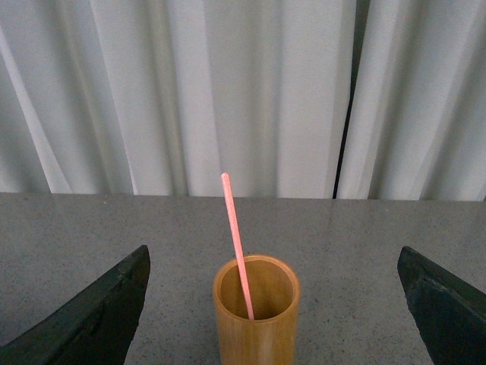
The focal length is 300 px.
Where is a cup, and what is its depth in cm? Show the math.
Pixel: (263, 340)
Endpoints: (216, 309), (298, 309)
Apparent span = 298 − 216 = 82 px
Actual span ≈ 7.2 cm
Distance from the camera = focal length × actual span / apparent span = 300 × 7.2 / 82 = 26.3 cm
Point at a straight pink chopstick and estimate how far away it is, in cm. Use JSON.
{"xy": [225, 178], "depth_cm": 30.1}
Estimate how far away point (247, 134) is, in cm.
60.4
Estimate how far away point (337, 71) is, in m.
0.516
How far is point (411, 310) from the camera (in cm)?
9.2
